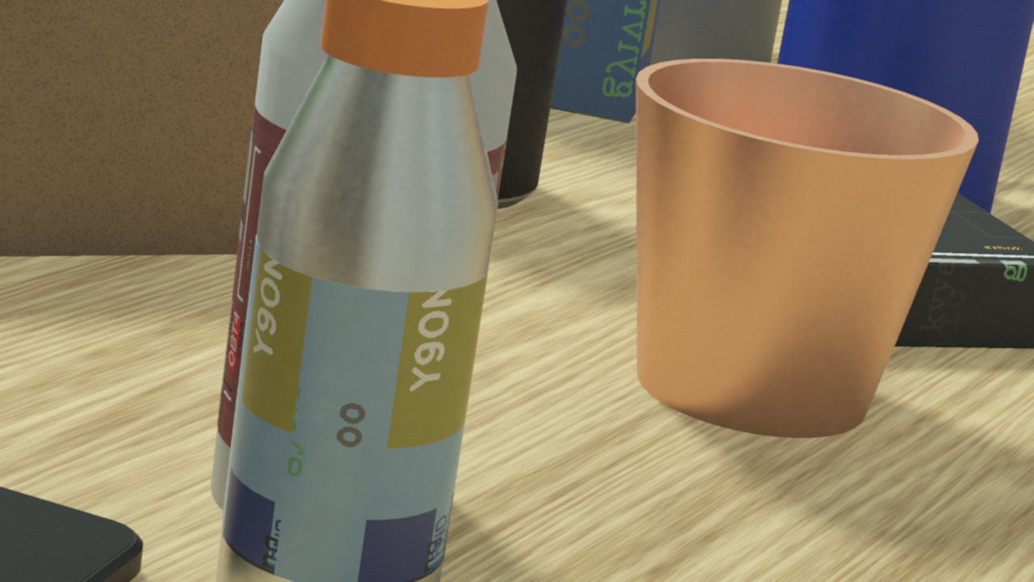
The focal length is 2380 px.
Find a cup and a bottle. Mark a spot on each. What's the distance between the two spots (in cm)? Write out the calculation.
Cup: pixel (782, 238), depth ≈ 58.2 cm
Bottle: pixel (364, 306), depth ≈ 43.8 cm
Gap in the image plane ≈ 9.4 cm
Depth gap = 58.2 - 43.8 = 14.4 cm
Distance = √(gap in the image plane² + depth gap²) = √(9.4² + 14.4²) = 17.2 cm
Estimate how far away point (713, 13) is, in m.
0.970
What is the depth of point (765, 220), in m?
0.581
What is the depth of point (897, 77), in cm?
79.3
